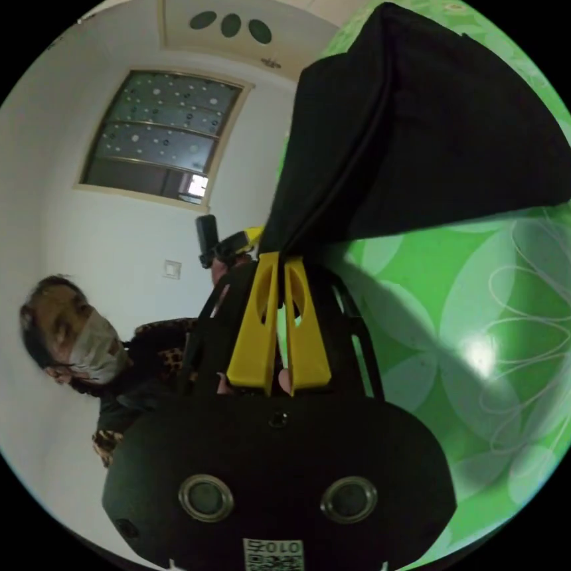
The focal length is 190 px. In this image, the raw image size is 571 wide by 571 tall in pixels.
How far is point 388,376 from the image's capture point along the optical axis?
121 millimetres

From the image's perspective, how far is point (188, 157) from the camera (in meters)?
1.44

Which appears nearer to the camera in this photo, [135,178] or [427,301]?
[427,301]

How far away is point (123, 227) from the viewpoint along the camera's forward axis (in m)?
1.41

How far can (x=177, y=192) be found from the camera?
153.7 cm

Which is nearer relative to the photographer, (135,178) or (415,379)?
(415,379)

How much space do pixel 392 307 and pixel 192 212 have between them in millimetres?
1968

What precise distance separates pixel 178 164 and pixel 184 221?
1.932 feet

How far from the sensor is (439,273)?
95 millimetres

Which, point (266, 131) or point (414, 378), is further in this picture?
point (266, 131)

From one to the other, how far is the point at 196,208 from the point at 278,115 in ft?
4.33

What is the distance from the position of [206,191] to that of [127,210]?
33.17 inches

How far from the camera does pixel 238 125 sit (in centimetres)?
142.5

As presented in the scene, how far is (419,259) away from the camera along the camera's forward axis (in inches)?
4.29

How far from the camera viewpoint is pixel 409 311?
0.374 feet

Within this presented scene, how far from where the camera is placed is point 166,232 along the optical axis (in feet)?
5.28

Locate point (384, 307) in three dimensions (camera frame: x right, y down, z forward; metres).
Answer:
(0.077, 0.018, 0.133)

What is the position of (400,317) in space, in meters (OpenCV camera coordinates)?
(0.083, 0.023, 0.121)

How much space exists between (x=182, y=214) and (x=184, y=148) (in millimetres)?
684

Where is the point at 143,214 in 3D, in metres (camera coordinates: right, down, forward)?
(-1.414, -0.690, 1.452)

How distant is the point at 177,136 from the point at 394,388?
2261 mm
